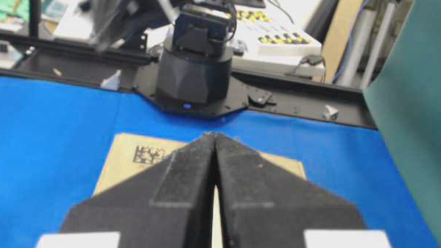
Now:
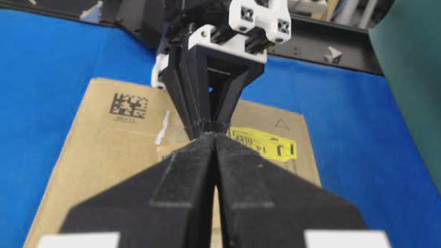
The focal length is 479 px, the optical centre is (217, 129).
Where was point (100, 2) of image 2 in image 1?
[118, 71]
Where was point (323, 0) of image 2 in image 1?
[321, 64]
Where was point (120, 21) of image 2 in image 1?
[136, 87]
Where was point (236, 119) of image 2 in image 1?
hidden
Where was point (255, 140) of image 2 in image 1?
hidden
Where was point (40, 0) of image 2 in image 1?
[64, 71]
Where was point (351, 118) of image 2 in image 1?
[348, 168]
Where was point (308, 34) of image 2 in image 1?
[307, 95]
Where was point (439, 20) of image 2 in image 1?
[423, 78]
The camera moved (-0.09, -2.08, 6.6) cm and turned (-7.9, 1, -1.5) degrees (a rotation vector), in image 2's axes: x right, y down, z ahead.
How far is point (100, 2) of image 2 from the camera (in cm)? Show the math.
Same point in image 1: (118, 71)
Lens distortion: small
Without the rotation = (118, 71) rotated by (7.9, -1, 1.5) degrees = (109, -1)
Shift in x = 109 - 100 = 9 px, too small to triangulate
Estimated depth ≈ 73.1 cm
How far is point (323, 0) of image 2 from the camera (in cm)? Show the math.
Same point in image 1: (321, 64)
Lens distortion: small
Without the rotation = (321, 64) rotated by (7.9, -1, 1.5) degrees = (318, -2)
Shift in x = 318 - 323 = -5 px, too small to triangulate
Estimated depth ≈ 111.9 cm
